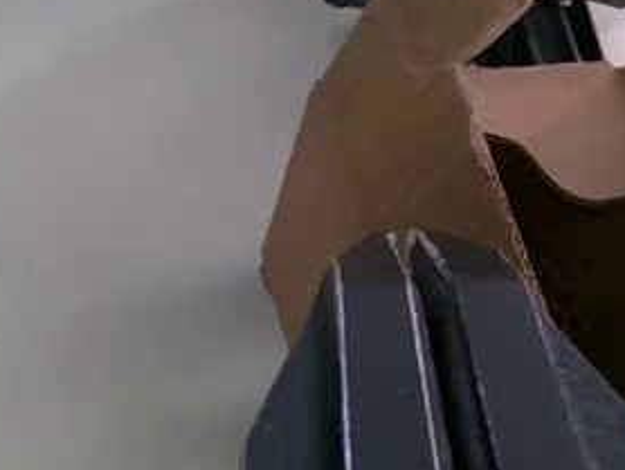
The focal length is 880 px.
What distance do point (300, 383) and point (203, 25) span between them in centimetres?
19.2

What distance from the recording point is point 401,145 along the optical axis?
12.0cm

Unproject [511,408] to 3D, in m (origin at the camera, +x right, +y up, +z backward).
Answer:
(0.015, -0.013, -0.064)

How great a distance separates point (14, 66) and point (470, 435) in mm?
205

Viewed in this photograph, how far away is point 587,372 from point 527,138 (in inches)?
2.76

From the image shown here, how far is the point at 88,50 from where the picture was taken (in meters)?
0.240

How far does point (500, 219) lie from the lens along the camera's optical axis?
106mm

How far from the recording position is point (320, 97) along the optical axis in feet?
0.452

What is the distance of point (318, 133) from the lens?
13.9 centimetres

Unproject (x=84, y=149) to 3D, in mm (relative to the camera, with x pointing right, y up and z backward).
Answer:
(-59, 22, -227)

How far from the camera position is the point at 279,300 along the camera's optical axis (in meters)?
0.182

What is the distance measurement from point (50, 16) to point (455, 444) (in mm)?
212

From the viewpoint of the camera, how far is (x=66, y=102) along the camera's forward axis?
0.233 metres

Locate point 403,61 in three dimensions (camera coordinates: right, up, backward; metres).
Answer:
(0.013, 0.024, -0.119)

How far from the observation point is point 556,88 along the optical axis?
0.149 meters

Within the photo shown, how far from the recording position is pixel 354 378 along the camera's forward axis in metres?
0.066
